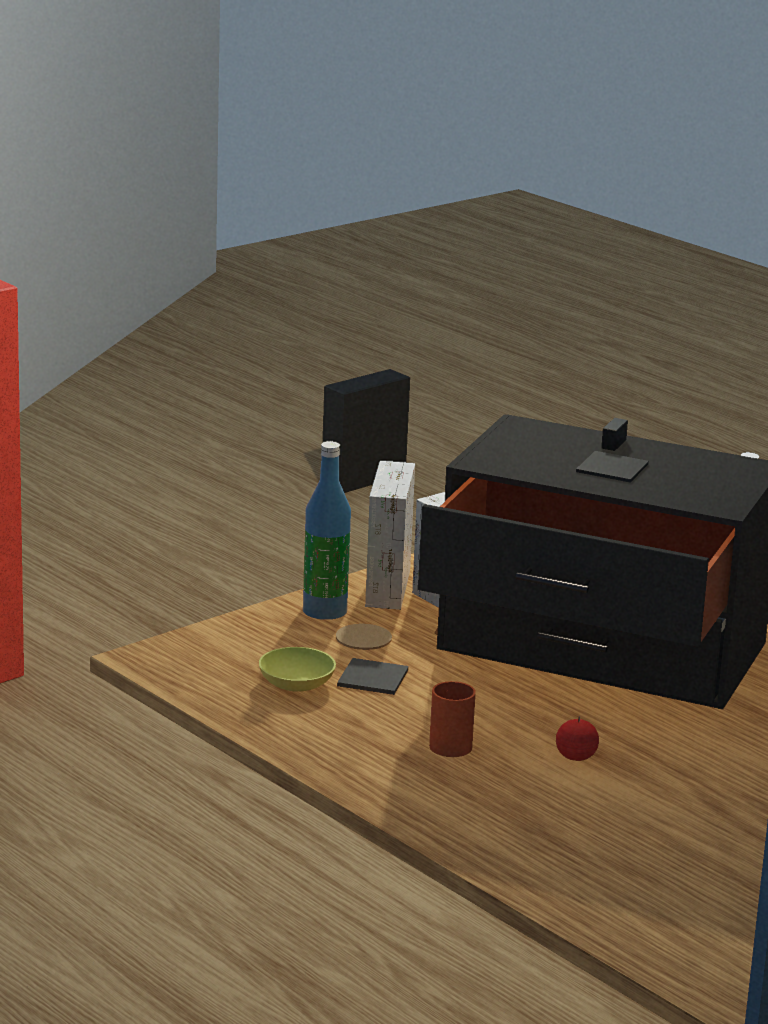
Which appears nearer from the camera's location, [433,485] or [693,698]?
[693,698]

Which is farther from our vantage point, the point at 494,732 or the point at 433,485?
the point at 433,485

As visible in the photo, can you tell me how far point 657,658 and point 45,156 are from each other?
4.202 metres

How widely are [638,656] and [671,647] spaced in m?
0.059

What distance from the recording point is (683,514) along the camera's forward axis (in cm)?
383.5

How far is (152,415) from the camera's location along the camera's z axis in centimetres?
776.1

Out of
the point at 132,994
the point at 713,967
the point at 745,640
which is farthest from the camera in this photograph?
the point at 132,994

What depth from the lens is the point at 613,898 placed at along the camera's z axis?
3.383 m

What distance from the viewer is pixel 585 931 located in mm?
3302

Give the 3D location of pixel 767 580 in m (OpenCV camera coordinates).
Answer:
(0.630, 0.113, 4.075)

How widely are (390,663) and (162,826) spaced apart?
1529 mm

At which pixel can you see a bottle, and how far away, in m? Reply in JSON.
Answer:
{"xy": [327, 542], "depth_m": 4.124}

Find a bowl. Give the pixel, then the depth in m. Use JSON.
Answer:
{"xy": [297, 668], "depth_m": 3.984}

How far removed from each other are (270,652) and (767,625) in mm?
842

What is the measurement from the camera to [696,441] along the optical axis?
7.740m

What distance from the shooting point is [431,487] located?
287.16 inches

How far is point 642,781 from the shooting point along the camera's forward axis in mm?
3695

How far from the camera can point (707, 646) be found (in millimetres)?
3883

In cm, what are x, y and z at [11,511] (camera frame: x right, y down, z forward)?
(-87.9, -0.1, 585.5)
